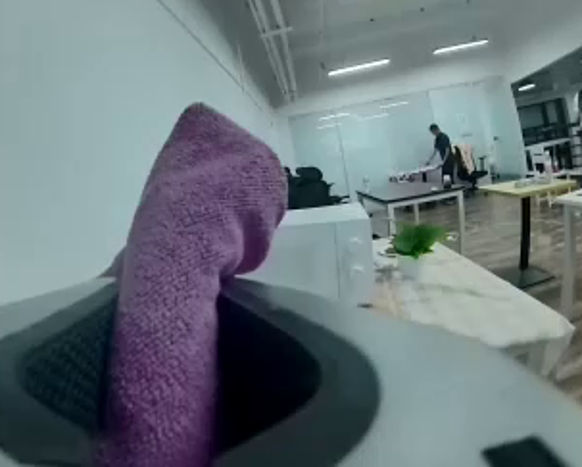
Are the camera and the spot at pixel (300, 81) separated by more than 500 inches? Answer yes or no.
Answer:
No.
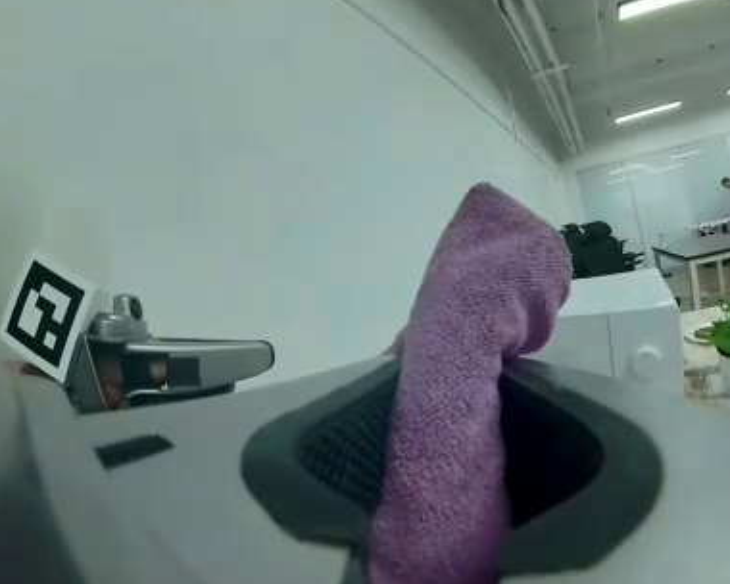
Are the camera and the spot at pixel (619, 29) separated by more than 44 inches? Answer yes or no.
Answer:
Yes.
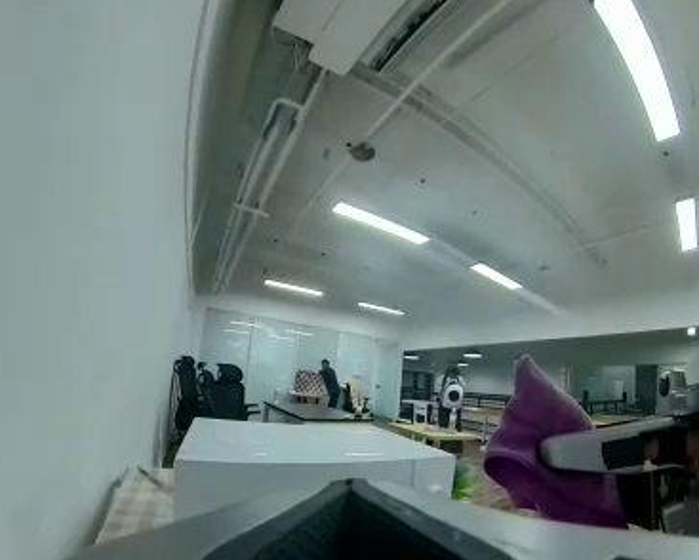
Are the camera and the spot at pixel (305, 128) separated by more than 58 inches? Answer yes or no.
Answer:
Yes.
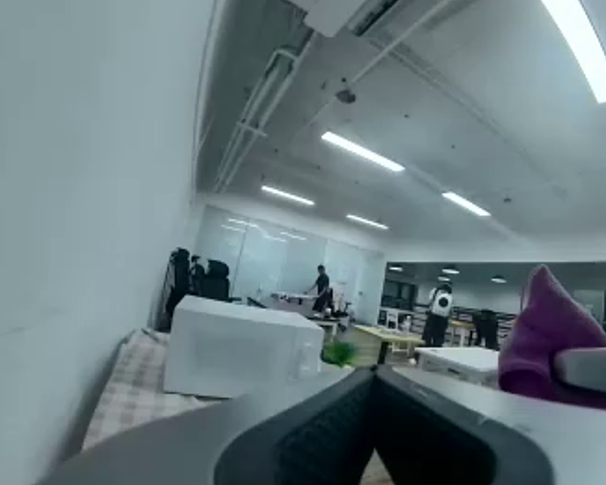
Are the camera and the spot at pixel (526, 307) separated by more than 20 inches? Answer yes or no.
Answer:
No.
